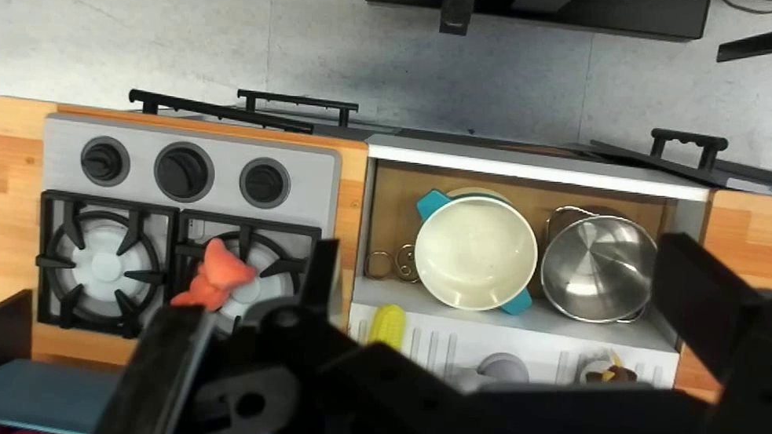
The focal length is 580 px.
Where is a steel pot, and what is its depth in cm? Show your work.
Location: (599, 270)
Endpoints: (591, 323), (603, 215)
Span in the image = √((603 - 591)² + (323 - 215)²) = 109 px
Actual span ≈ 11.7 cm
Depth = focal length × actual span / span in the image = 580 × 11.7 / 109 = 62.3 cm
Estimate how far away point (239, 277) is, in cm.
53.0
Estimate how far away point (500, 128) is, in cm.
115.9
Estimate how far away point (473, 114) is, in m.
1.155
